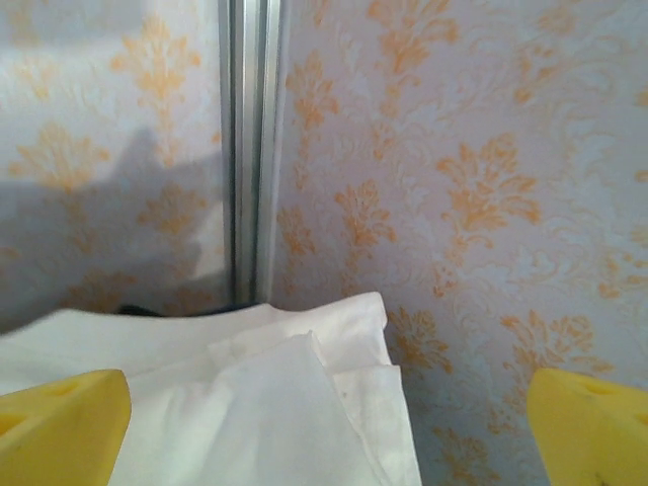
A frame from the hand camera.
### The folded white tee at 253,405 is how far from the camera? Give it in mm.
175 mm

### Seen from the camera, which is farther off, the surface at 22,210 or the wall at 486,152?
the surface at 22,210

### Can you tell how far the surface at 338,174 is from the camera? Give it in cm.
28.4 cm

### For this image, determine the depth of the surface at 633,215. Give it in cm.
15.4 cm

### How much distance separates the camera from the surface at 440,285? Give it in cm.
24.3 cm

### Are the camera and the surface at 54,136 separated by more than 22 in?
no

